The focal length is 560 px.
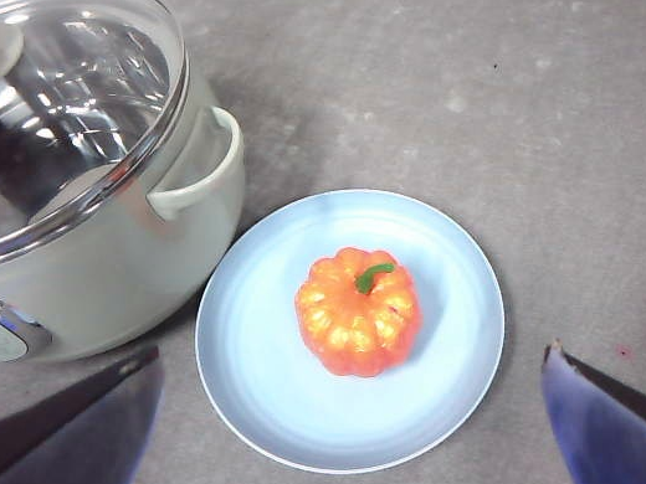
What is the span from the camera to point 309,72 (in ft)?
1.709

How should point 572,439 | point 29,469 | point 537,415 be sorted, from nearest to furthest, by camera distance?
point 29,469, point 572,439, point 537,415

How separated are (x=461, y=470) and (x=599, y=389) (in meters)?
0.244

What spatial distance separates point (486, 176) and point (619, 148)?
0.103m

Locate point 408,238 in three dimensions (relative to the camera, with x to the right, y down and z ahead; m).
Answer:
(0.062, -0.002, 0.401)

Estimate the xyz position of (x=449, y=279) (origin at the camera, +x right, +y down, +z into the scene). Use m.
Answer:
(0.087, 0.026, 0.381)

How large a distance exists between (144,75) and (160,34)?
0.192ft

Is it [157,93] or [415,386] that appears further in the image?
[157,93]

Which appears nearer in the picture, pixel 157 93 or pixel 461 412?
pixel 461 412

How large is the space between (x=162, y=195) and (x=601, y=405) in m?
0.257

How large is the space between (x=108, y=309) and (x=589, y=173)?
1.139ft

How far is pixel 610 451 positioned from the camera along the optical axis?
3.93 inches

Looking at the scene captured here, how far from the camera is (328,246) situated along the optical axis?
41.4 centimetres

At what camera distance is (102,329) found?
0.350 meters

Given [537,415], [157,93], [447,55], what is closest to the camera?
[537,415]

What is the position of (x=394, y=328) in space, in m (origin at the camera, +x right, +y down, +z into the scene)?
(0.041, 0.050, 0.319)

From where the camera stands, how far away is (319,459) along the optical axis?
32.5 cm

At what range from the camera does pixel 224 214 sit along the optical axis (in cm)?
37.5

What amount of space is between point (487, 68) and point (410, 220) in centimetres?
18.0

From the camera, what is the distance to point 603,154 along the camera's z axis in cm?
42.0

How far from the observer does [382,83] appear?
0.498 m

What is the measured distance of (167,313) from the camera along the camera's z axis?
37.7 cm

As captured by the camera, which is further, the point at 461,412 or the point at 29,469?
the point at 461,412
